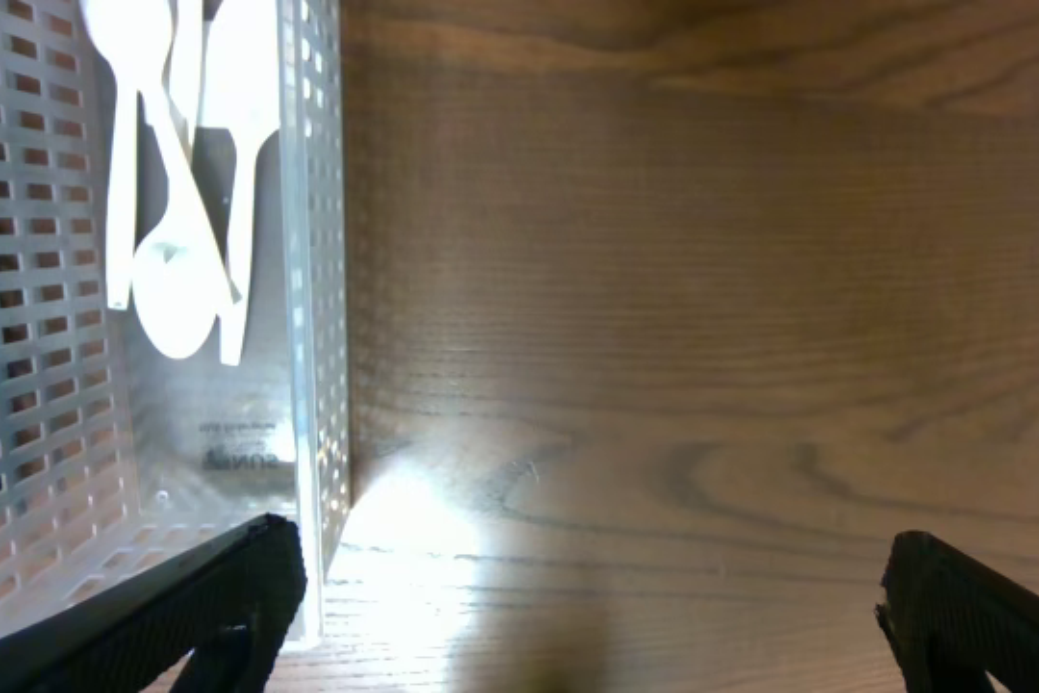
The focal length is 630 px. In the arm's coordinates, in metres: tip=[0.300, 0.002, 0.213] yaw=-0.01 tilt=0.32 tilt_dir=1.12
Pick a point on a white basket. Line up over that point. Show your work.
White basket: pixel (101, 499)
Where the gripper would land: (529, 349)
Offset right in the picture ≈ -0.199 m
Offset up in the picture ≈ -0.065 m
Picture right, in the arm's axes = (cos(yaw), sin(yaw)) = (cos(-0.01), sin(-0.01)) = (1.000, -0.010)
Picture up, in the arm's axes = (-sin(yaw), cos(yaw)) = (0.010, 1.000)
Move = offset right × picture right + offset up × picture up = -0.199 × (1.000, -0.010) + (-0.065) × (0.010, 1.000) = (-0.200, -0.063) m
New position = tip + move = (0.300, 0.002) + (-0.200, -0.063) = (0.100, -0.061) m
Length of the move = √((-0.200)² + (-0.063)²) = 0.210 m
Already lined up (within 0.02 m)? 0.210 ≥ 0.02, so no
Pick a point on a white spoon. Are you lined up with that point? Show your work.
White spoon: pixel (241, 49)
Where the gripper would land: (529, 349)
Offset right in the picture ≈ -0.124 m
Offset up in the picture ≈ 0.137 m
Picture right, in the arm's axes = (cos(yaw), sin(yaw)) = (cos(-0.01), sin(-0.01)) = (1.000, -0.010)
Picture up, in the arm's axes = (-sin(yaw), cos(yaw)) = (0.010, 1.000)
Move = offset right × picture right + offset up × picture up = -0.124 × (1.000, -0.010) + 0.137 × (0.010, 1.000) = (-0.123, 0.138) m
New position = tip + move = (0.300, 0.002) + (-0.123, 0.138) = (0.177, 0.140) m
Length of the move = √((-0.123)² + 0.138²) = 0.185 m
Lined up (within 0.02 m)? 0.185 ≥ 0.02, so no
